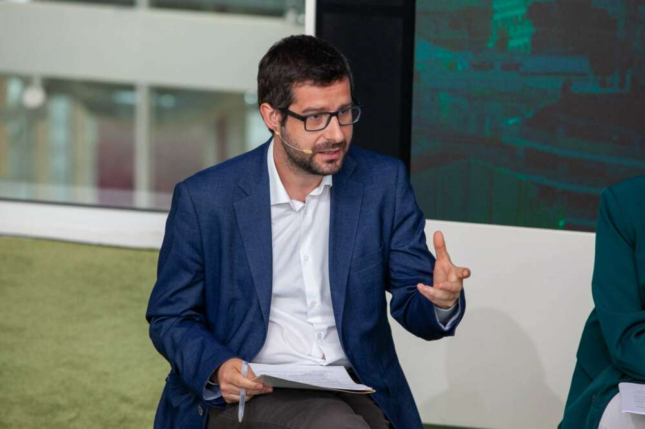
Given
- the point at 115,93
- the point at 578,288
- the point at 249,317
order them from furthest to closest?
1. the point at 115,93
2. the point at 578,288
3. the point at 249,317

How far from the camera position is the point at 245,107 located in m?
12.2

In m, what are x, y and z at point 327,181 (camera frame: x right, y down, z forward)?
(0.01, -0.09, 4.55)

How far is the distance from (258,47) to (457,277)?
7739 mm

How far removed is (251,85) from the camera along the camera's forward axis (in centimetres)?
1184

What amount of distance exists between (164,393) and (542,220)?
226cm

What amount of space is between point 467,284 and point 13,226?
204 inches

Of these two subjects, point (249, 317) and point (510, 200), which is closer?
point (249, 317)

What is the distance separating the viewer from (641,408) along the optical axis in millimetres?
3855

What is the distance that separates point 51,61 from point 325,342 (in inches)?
311

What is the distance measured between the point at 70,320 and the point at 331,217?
4.29 meters

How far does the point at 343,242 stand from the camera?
440 centimetres

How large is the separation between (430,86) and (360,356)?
7.06 feet

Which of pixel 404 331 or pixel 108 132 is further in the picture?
pixel 108 132

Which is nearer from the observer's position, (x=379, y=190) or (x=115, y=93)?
(x=379, y=190)

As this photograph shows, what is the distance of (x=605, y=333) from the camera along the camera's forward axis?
430 cm

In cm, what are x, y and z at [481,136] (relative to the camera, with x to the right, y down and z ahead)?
(58, -28, 634)

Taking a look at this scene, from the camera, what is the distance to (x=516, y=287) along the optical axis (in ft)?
20.8

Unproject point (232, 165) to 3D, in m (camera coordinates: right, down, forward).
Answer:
(-0.24, -0.13, 4.57)

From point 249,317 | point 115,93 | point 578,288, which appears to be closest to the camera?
point 249,317

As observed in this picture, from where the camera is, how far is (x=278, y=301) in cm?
446

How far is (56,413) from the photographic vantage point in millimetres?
6582

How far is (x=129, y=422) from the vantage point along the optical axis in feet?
21.2
